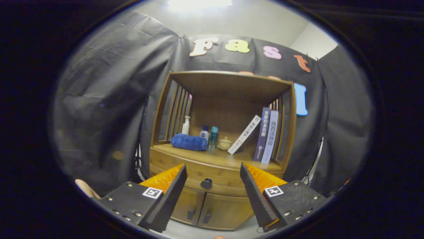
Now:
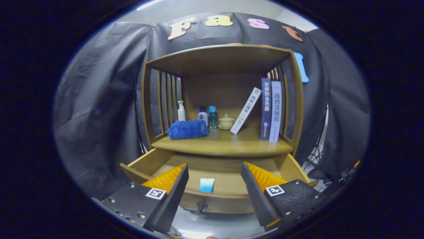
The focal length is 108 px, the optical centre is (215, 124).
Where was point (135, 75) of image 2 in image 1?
[152, 82]
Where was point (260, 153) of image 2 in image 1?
hidden
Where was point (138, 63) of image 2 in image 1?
[157, 71]
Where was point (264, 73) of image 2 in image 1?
[267, 104]
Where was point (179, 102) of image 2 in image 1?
[186, 117]
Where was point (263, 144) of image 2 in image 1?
[256, 164]
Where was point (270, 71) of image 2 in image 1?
[272, 101]
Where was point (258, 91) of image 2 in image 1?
[258, 119]
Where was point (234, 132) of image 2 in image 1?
[231, 153]
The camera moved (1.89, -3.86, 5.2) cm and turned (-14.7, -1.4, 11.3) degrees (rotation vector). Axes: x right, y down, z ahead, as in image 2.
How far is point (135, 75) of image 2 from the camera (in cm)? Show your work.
Same point in image 1: (152, 82)
Lens distortion: too large to triangulate
Depth ≈ 59.3 cm
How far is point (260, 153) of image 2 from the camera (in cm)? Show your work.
Same point in image 1: hidden, so can't triangulate
Depth ≈ 30.3 cm
